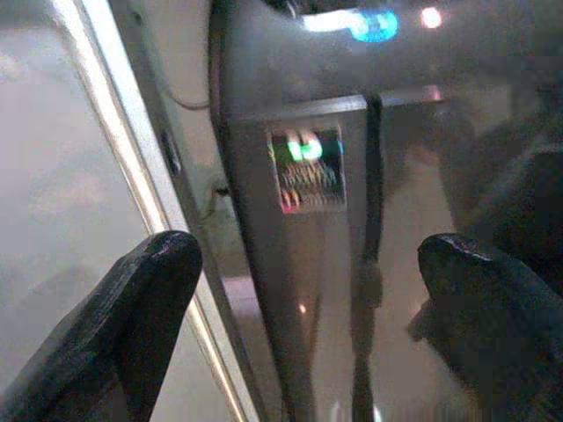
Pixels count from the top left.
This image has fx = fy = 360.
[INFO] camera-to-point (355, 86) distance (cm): 22
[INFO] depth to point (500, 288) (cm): 7
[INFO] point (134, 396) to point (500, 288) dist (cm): 7
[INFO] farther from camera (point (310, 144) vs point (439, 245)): point (310, 144)
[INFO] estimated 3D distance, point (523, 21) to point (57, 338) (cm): 25
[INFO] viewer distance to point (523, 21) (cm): 20
